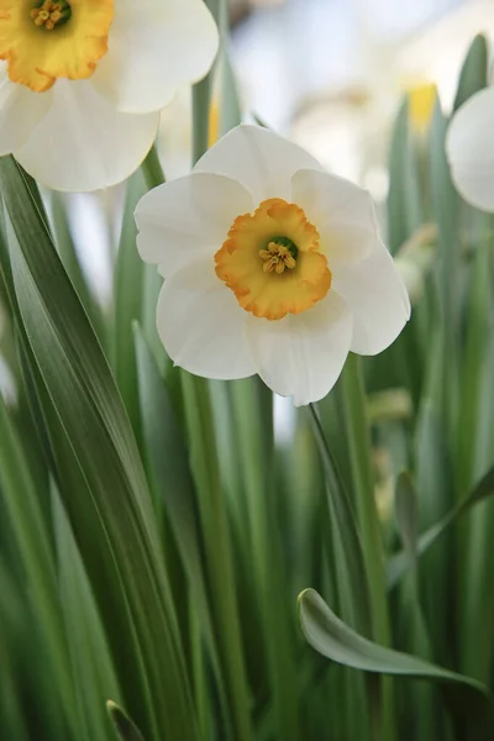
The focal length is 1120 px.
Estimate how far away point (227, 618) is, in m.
0.373
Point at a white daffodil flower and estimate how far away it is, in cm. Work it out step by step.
Location: (269, 267)
Edge pixels: (180, 178), (373, 353)
Size in pixels = √((373 - 180)² + (353 - 178)²) = 261 px
Real size ≈ 7.2 cm
Distance = focal length × real size / size in pixels = 1120 × 7.2 / 261 = 30.9 cm
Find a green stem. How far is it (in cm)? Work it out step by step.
Location: (364, 492)
Edge pixels: (350, 356), (382, 642)
Size in pixels = √((382 - 350)² + (642 - 356)²) = 288 px
Real size ≈ 9.6 cm
Distance = focal length × real size / size in pixels = 1120 × 9.6 / 288 = 37.3 cm
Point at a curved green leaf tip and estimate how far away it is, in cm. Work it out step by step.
Location: (367, 651)
Edge pixels: (300, 616), (488, 703)
Size in pixels = √((488 - 300)² + (703 - 616)²) = 207 px
Real size ≈ 6.1 cm
Distance = focal length × real size / size in pixels = 1120 × 6.1 / 207 = 33.0 cm
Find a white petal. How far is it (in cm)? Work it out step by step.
Location: (85, 141)
Edge pixels: (14, 152), (156, 130)
Size in pixels = √((156 - 14)² + (152 - 130)²) = 144 px
Real size ≈ 3.9 cm
Distance = focal length × real size / size in pixels = 1120 × 3.9 / 144 = 30.3 cm
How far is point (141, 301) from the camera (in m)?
0.409
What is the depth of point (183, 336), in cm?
31.4
